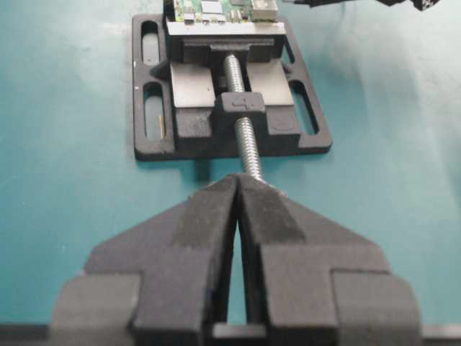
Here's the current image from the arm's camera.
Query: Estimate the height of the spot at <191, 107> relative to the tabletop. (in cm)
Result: It's 3.0 cm up.
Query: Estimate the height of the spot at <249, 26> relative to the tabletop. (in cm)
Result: It's 5.7 cm up.
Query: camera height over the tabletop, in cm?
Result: It's 28.7 cm up.
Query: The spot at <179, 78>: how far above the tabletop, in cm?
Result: Its height is 3.0 cm.
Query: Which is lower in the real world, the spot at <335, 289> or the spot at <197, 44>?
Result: It's the spot at <197, 44>.
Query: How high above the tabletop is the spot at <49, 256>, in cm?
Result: It's 0.0 cm up.
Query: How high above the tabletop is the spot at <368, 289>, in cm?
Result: It's 23.1 cm up.
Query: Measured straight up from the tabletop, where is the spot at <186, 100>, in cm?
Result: Its height is 3.0 cm.
